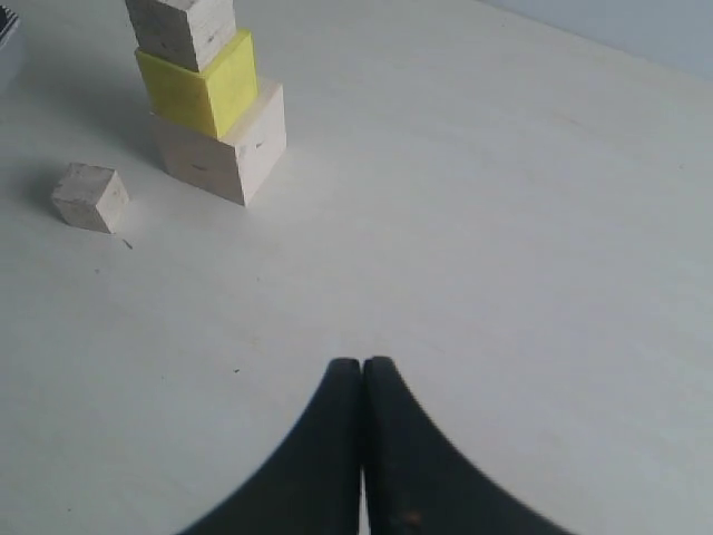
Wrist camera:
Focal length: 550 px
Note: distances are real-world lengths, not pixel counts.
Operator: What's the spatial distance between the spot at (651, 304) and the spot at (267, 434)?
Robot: 13.1 in
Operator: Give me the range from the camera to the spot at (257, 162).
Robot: 19.2 in
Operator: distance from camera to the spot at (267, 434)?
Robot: 15.6 in
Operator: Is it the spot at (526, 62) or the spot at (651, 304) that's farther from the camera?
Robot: the spot at (526, 62)
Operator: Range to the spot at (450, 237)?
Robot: 19.5 in
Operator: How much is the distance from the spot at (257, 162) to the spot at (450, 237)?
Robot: 7.3 in
